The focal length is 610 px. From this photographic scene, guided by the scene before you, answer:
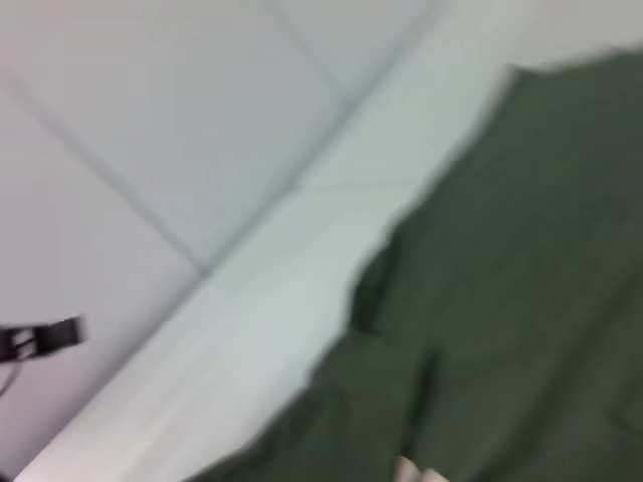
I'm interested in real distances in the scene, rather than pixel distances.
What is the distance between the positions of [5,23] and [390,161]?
533mm

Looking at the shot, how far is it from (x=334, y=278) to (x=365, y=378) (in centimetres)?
18.4

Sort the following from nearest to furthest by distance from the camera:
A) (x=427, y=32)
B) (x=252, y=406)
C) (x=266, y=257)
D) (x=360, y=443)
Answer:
(x=360, y=443)
(x=252, y=406)
(x=266, y=257)
(x=427, y=32)

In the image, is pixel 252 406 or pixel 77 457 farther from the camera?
pixel 77 457

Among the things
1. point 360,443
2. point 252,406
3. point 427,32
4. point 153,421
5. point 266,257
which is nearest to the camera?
point 360,443

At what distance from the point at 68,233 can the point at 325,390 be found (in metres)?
0.527

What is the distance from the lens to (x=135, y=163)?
905mm

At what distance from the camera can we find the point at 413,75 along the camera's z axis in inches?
36.06

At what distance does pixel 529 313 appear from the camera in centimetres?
43.0

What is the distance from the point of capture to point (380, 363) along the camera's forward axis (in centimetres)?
49.2

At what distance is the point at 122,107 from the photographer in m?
0.889

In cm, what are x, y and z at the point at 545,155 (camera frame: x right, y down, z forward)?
(19.6, -7.9, 55.1)

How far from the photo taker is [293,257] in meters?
0.762

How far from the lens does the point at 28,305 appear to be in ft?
2.766

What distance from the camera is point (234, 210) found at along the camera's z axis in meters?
0.993

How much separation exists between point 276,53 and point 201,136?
194mm

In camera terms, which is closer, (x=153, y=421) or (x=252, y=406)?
(x=252, y=406)

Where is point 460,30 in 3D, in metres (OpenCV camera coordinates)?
(0.197, -0.315, 0.906)

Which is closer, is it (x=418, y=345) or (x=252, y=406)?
(x=418, y=345)

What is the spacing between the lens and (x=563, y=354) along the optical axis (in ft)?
1.268

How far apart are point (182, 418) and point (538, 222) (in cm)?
41.9

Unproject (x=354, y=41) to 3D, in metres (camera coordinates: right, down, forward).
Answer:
(0.048, -0.360, 1.090)

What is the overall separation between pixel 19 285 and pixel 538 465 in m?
0.734
